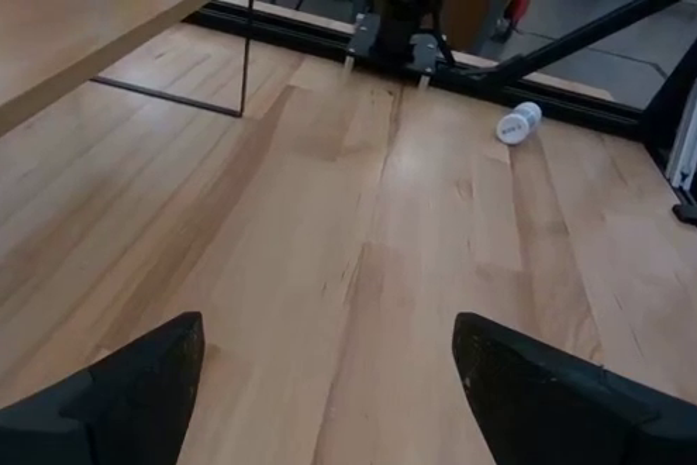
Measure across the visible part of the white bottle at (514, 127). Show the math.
Real span ≈ 6.5 cm
Endpoints: (500, 140), (538, 106)
Apparent span = sqrt((538 - 500)^2 + (140 - 106)^2) = 51 px
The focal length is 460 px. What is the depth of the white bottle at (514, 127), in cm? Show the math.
Depth = focal length * real span / apparent span = 460 * 6.5 / 51 = 58.6 cm
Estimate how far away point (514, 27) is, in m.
3.43
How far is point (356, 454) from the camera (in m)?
0.25
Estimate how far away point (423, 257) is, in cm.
37.5
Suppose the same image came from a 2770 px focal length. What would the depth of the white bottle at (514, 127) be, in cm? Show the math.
Depth = focal length * real span / apparent span = 2770 * 6.5 / 51 = 353.0 cm
